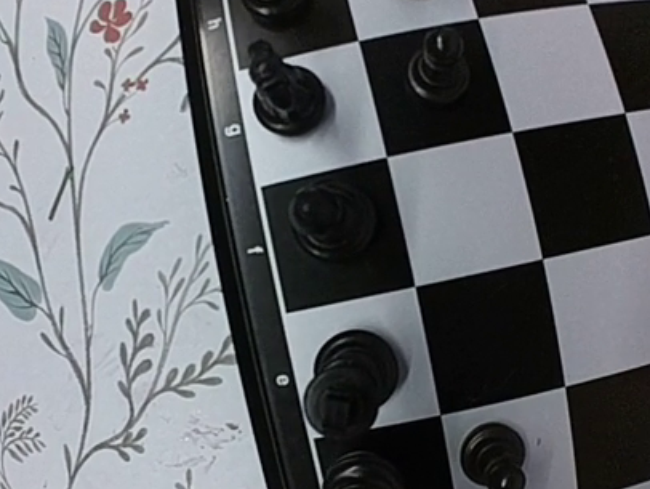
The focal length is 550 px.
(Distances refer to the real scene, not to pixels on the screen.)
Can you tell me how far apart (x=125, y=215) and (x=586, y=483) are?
14.8 cm

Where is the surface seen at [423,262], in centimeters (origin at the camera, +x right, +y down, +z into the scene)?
(2.3, 0.4, 12.7)

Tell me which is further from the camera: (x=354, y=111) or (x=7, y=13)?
(x=7, y=13)

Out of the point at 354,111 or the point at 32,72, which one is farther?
the point at 32,72

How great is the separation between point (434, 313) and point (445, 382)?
17mm

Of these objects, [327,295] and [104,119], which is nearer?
[327,295]

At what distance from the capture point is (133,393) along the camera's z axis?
0.153 metres

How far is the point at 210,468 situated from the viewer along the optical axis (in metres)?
0.148

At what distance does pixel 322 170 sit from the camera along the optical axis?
0.433 ft

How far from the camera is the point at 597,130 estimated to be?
0.405 feet

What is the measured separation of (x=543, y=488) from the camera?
12.0 cm

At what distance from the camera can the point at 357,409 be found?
106 millimetres

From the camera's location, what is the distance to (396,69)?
13.1 cm

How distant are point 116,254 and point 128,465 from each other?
0.214 ft

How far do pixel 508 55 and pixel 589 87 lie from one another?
0.023 m

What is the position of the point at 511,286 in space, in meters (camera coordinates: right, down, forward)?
(0.044, 0.010, 0.124)

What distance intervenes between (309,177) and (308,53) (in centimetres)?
3.3

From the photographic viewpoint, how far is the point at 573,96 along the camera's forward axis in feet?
0.409

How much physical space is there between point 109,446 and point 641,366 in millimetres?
154

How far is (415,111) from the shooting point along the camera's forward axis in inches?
5.11

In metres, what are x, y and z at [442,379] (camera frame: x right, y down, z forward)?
(0.028, 0.032, 0.125)
